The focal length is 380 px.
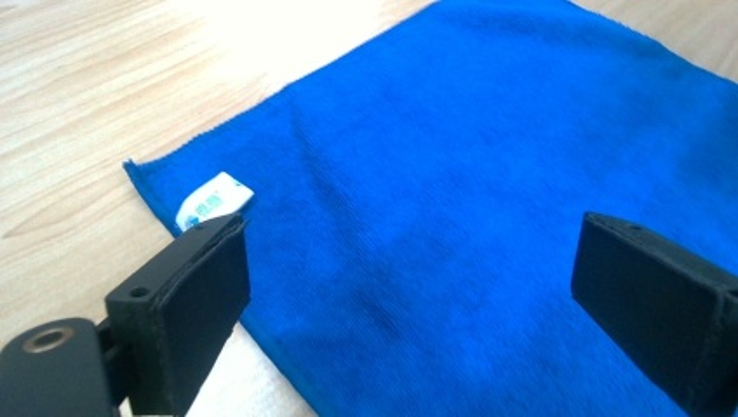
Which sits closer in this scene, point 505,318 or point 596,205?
point 505,318

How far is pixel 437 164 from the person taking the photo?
19.0 cm

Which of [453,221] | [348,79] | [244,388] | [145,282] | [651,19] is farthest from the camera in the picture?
[651,19]

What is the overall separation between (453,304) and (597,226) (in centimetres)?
7.9

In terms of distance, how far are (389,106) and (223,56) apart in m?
0.106

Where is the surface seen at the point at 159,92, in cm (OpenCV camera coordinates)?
(-11.8, -6.5, 21.0)

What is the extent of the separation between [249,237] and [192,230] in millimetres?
84

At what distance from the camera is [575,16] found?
25.5 centimetres

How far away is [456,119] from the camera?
206mm

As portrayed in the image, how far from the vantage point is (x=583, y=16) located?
0.255 m

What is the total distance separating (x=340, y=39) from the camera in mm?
239

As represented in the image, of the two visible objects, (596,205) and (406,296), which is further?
(596,205)

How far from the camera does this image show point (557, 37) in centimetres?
24.6

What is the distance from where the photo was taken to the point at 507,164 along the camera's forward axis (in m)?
0.192

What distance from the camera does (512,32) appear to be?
0.247 m

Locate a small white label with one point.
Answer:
(213, 198)

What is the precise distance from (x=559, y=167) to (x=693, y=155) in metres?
0.078

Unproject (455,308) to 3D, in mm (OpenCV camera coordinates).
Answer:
(35, 41, 155)
